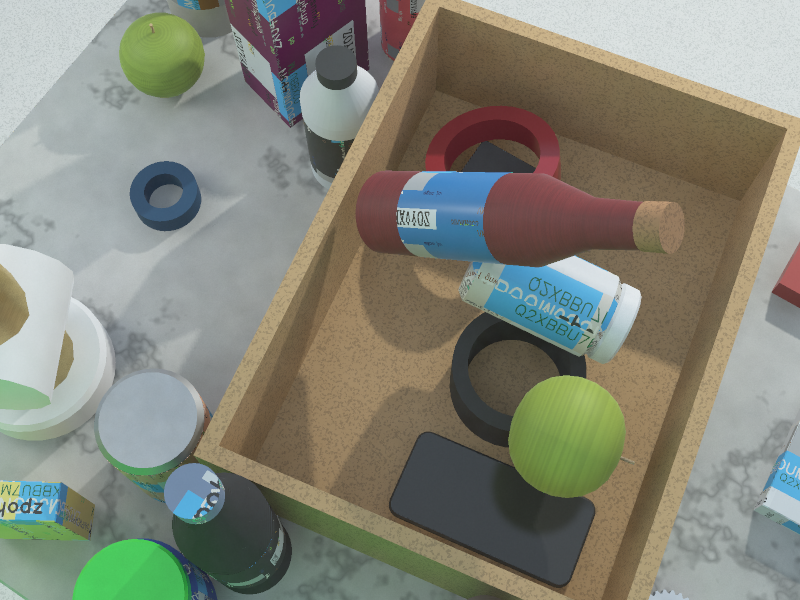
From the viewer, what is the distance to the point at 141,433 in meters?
0.700

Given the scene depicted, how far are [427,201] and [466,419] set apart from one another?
18.5 centimetres

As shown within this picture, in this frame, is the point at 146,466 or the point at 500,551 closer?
the point at 146,466

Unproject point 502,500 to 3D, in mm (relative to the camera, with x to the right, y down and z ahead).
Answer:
(76, 149, 781)

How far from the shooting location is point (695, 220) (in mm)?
873

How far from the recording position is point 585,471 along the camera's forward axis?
0.684m

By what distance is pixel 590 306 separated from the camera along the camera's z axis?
2.386 ft

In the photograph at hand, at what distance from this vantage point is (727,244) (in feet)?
2.792

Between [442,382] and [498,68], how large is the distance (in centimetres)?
25.8

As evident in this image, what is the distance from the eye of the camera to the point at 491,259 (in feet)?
2.242

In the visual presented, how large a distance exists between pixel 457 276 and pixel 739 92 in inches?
45.74

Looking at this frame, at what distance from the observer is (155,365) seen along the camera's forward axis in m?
0.833

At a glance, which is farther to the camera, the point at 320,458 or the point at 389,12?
the point at 389,12

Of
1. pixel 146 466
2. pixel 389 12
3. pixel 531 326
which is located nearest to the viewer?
pixel 146 466

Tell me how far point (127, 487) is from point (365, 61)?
0.409m

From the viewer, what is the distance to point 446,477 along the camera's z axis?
788 mm

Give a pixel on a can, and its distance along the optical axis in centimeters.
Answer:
[150,427], 70.2 centimeters

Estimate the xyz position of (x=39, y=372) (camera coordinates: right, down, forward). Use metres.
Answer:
(-0.243, 0.049, 0.711)
